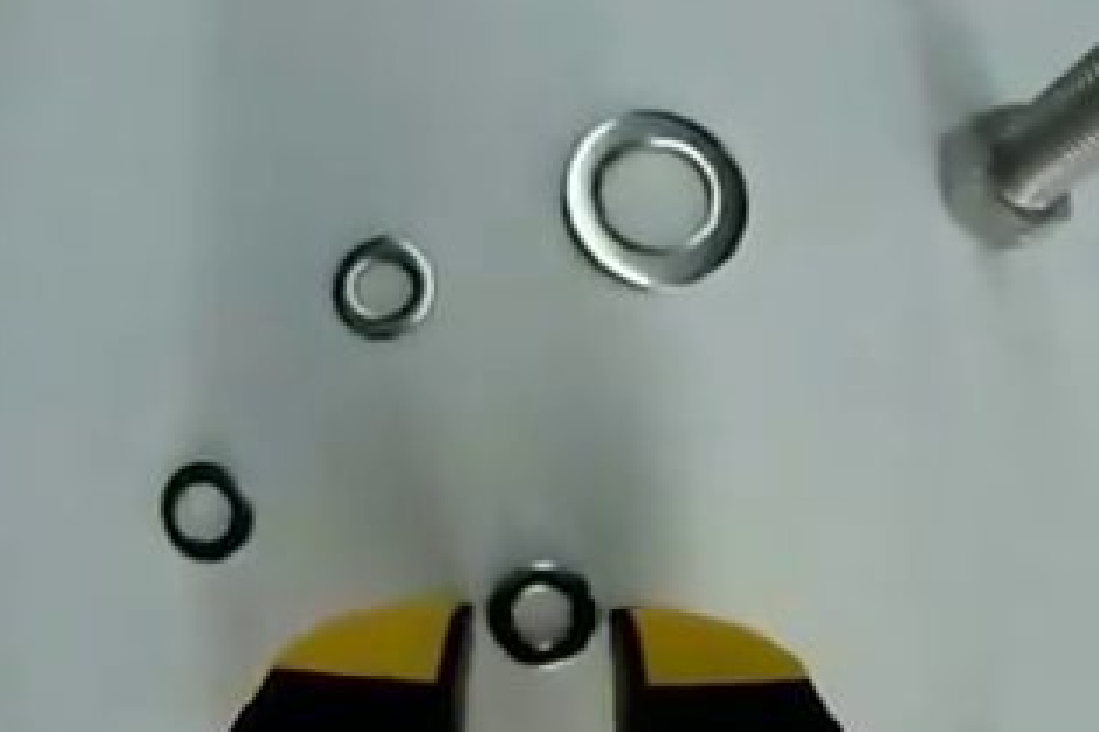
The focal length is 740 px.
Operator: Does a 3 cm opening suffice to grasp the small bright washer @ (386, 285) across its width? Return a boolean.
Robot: true
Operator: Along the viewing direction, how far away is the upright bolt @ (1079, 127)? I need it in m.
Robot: 0.101
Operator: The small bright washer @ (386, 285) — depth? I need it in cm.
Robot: 13.7
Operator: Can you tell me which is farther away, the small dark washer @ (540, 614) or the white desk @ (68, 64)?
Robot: white desk
